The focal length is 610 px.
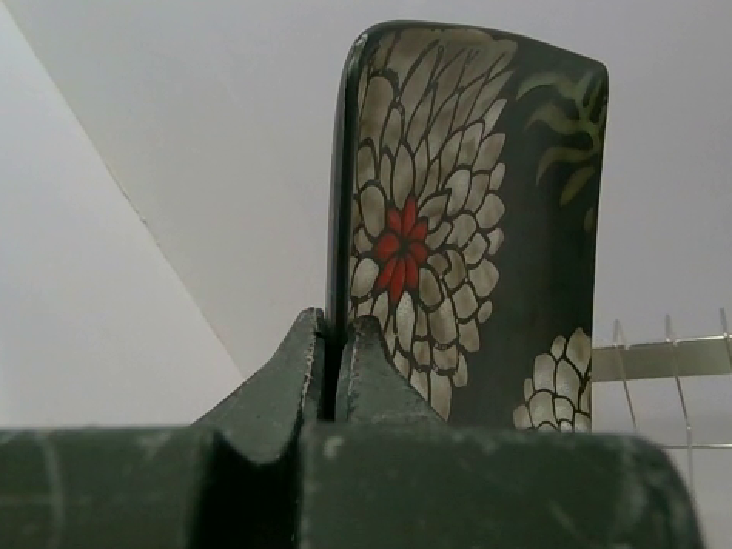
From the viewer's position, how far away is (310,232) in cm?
58.6

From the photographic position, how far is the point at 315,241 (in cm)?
59.0

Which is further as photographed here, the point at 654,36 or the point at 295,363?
the point at 654,36

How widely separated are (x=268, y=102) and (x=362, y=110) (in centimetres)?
41.3

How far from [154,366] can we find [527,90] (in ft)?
1.915

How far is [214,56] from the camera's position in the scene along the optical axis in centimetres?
51.4

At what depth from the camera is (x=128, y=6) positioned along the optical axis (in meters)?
0.520

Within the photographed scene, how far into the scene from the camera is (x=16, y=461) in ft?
0.110

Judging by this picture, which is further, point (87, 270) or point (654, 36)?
point (87, 270)

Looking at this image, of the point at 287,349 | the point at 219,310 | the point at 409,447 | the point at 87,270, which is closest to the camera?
the point at 409,447

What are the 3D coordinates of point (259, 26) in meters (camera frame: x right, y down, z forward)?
(-0.086, -0.200, 0.482)

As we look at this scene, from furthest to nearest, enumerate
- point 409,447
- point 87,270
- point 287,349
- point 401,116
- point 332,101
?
1. point 87,270
2. point 332,101
3. point 401,116
4. point 287,349
5. point 409,447

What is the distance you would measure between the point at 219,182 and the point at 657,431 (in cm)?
47.0

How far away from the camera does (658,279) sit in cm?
45.5

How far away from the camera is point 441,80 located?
0.483ft

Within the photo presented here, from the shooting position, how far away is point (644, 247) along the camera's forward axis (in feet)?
1.462

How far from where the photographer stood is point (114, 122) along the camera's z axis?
605 mm

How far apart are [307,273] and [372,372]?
523 mm

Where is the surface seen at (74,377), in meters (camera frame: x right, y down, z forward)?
(-0.283, 0.099, 0.586)

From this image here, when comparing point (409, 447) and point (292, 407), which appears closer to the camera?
point (409, 447)

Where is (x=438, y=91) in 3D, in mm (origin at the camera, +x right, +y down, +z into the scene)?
(18, -45, 147)

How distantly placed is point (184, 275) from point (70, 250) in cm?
13.8

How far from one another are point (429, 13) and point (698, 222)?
0.785ft
